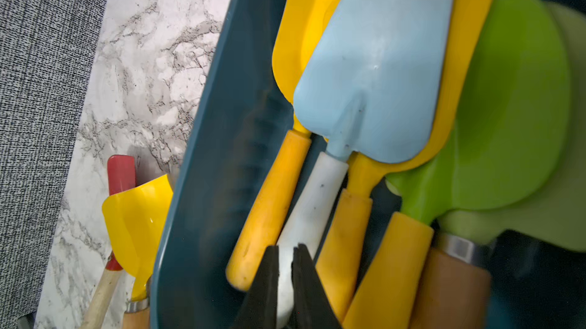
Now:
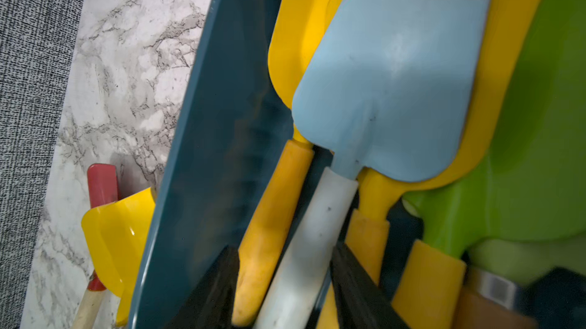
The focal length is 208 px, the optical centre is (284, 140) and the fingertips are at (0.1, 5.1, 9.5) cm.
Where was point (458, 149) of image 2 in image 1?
[430, 133]
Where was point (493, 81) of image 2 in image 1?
[456, 71]
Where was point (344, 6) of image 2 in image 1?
[336, 14]
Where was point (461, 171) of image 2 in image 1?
[432, 152]
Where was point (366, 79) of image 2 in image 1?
[356, 76]
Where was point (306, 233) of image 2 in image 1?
[303, 206]
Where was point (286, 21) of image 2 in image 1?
[288, 29]
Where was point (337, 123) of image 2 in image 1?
[331, 114]
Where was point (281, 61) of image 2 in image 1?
[283, 61]
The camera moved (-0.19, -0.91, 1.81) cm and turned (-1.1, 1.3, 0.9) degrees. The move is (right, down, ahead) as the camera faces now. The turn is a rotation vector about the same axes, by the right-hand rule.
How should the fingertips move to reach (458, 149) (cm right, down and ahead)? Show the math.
Same point in image 1: (430, 133)
Lens distortion: small
Without the rotation = (430, 133) rotated by (1.1, -1.3, -0.9) degrees = (423, 127)
Parallax in x = 423 − 458 = -35 px
Pixels from centre = 423 − 284 = 139 px
Depth = (focal length × move right − pixels from centre × move ahead) / parallax = (208 × (-0.19) − 139 × 1.81) / (-35) = (-39.52 − 251.59) / (-35) = -291.11 / (-35) = 8.3 cm
Right of the camera = (x − centre x) × depth / focal length = (458 − 284) × 8.3 / 208 = 6.9 cm
Down from the camera = (y − centre y) × depth / focal length = (149 − 140) × 8.3 / 208 = 0.4 cm
From the fingertips = (right, down, depth) − fingertips = (6.9, 0.4, 8.3) − (0.1, 5.1, 9.5) = (6.8, -4.7, -1.2) cm
Between the fingers? no
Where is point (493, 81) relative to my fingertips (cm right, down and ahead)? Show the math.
Same point in image 1: (456, 71)
Lens distortion: small
Without the rotation = (456, 71) rotated by (1.1, -1.3, -0.9) degrees = (448, 65)
Parallax in x = 448 − 493 = -45 px
Pixels from centre = 448 − 284 = 164 px
Depth = (focal length × move right − pixels from centre × move ahead) / parallax = (208 × (-0.19) − 164 × 1.81) / (-45) = (-39.52 − 296.84) / (-45) = -336.36 / (-45) = 7.5 cm
Right of the camera ≈ 7.6 cm
Down from the camera ≈ -2.0 cm
From the fingertips = (right, down, depth) − fingertips = (7.6, -2.0, 7.5) − (0.1, 5.1, 9.5) = (7.5, -7.1, -2.0) cm
Between the fingers? no
